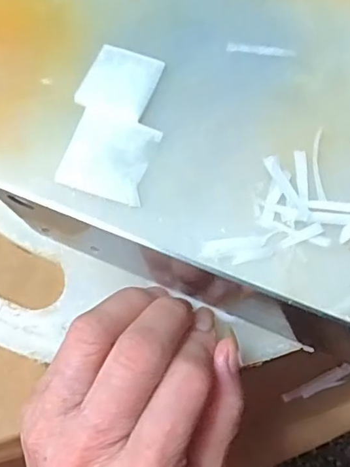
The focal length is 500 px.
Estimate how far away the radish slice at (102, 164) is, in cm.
25.1
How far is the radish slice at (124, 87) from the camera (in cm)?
26.5
